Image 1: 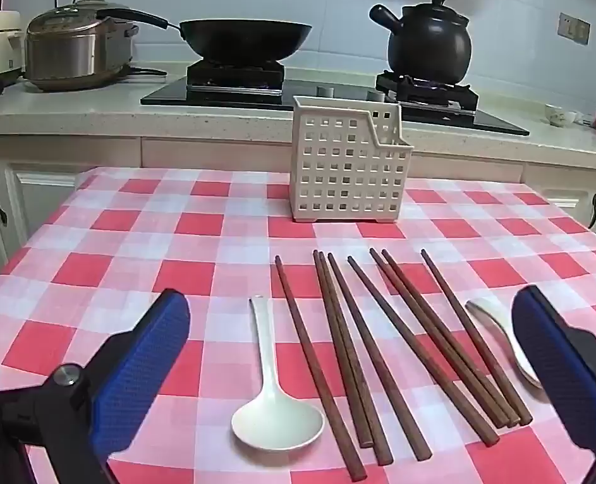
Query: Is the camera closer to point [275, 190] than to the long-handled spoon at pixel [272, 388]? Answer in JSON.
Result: {"estimate": false}
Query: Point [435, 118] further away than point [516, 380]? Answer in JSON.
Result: {"estimate": true}
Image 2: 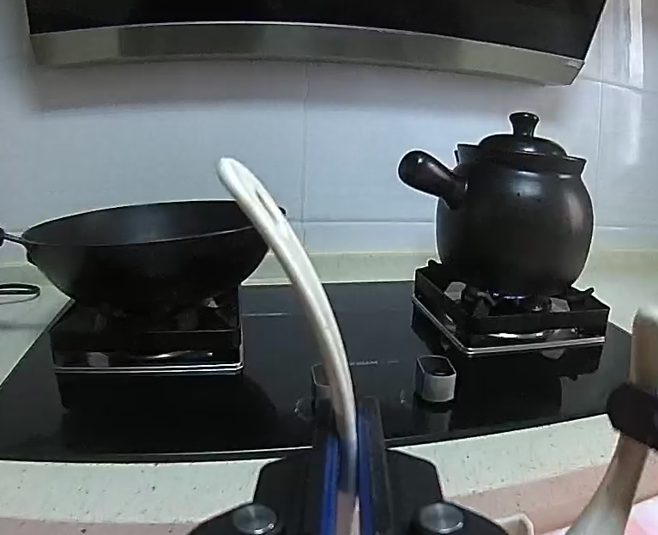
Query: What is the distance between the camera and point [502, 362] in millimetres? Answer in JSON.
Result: {"estimate_mm": 577}
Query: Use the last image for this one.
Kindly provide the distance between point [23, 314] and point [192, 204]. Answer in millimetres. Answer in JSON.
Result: {"estimate_mm": 310}
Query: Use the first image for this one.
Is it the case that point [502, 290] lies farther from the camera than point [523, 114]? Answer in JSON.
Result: {"estimate": false}
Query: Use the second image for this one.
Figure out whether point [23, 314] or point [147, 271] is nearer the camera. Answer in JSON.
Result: {"estimate": "point [147, 271]"}
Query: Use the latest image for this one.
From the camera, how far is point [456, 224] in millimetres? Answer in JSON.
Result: {"estimate_mm": 626}
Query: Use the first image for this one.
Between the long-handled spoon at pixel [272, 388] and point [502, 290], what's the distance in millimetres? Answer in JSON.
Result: {"estimate_mm": 266}
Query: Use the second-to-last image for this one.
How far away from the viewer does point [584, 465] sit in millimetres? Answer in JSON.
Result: {"estimate_mm": 181}
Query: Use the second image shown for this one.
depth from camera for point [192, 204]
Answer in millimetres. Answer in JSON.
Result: {"estimate_mm": 722}
